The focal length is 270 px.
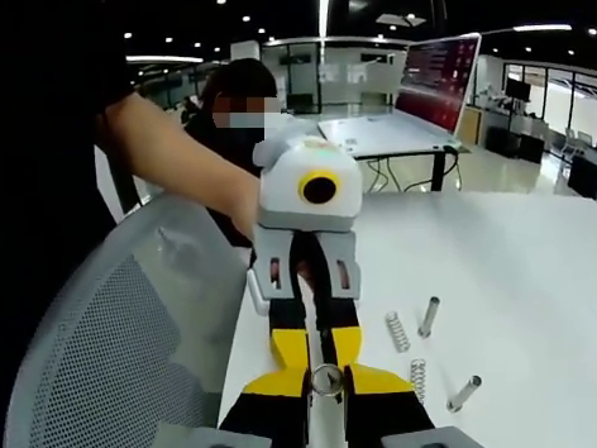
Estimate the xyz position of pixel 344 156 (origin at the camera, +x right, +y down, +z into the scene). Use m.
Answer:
(0.031, -0.047, 0.178)

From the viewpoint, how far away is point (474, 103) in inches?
160.76

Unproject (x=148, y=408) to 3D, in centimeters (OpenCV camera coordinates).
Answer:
(-14.9, 16.9, 18.0)

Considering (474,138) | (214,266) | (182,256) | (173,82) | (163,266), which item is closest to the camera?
(163,266)

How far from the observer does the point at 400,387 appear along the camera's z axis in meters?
0.076

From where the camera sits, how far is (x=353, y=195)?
0.188 metres

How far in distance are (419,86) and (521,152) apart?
15.522 feet

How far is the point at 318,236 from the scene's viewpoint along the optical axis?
212mm

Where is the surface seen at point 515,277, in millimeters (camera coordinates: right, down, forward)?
(355, 80, 327)

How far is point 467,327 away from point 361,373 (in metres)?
0.270

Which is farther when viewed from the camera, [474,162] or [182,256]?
[474,162]

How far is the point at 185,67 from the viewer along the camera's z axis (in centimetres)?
472.7

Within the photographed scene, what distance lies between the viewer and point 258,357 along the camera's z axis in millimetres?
276

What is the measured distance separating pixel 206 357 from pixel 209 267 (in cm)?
12.4

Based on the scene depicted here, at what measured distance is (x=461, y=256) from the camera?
39.4cm

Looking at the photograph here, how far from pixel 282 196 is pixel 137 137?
0.221m

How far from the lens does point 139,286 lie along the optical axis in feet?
0.807

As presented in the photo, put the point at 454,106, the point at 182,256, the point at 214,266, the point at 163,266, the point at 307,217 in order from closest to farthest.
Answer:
the point at 307,217 → the point at 163,266 → the point at 182,256 → the point at 214,266 → the point at 454,106

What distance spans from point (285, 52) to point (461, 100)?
18.983 ft

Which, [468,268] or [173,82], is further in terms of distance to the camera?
[173,82]

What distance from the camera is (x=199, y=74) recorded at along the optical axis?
4.923 m

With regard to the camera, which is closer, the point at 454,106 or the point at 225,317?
the point at 225,317

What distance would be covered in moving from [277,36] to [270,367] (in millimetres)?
6170
